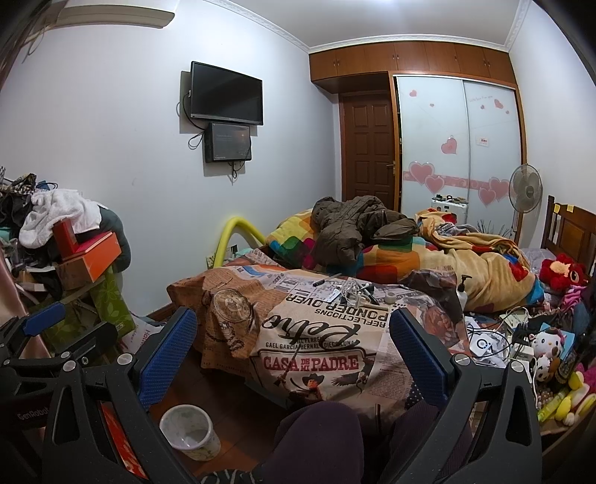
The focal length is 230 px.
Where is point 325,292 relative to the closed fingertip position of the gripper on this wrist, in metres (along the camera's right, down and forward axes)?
(0.115, 0.118, 0.630)

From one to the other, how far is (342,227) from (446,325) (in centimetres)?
54.5

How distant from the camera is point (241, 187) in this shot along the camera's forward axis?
5.861 ft

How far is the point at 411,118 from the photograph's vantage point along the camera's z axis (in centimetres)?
192.8

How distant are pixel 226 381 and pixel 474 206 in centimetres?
263.4

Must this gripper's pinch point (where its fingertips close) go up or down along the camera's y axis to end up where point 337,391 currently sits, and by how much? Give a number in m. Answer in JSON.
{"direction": "down", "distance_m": 0.307}

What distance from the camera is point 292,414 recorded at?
349 millimetres

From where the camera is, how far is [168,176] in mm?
1244

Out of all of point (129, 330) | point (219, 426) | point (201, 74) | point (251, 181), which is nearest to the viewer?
point (219, 426)

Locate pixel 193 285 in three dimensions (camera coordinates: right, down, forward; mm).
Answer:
(-357, 139, 776)

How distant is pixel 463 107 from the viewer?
154.4 cm

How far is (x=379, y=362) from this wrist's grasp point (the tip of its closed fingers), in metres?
0.458

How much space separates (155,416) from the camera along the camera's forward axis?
25.46 inches

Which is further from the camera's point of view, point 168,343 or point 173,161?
point 173,161

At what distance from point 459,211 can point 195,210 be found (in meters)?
2.165

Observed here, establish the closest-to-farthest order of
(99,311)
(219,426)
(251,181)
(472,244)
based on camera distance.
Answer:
(99,311), (219,426), (472,244), (251,181)

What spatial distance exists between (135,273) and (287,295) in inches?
39.64

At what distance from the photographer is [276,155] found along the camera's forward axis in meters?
2.087

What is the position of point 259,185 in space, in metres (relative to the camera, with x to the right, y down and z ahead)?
(-0.278, -0.536, 1.964)

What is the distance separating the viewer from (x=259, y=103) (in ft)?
5.373

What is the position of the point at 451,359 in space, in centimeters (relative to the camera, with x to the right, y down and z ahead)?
(6.7, 4.7, 7.0)

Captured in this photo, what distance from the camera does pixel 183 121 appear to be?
122.5cm

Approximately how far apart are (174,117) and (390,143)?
2.640 meters

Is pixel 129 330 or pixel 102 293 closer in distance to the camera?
pixel 102 293

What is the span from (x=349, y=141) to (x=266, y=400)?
3216 millimetres

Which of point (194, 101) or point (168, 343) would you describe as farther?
point (194, 101)

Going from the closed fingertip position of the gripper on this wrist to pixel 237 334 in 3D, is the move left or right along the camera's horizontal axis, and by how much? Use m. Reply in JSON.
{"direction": "left", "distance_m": 0.163}
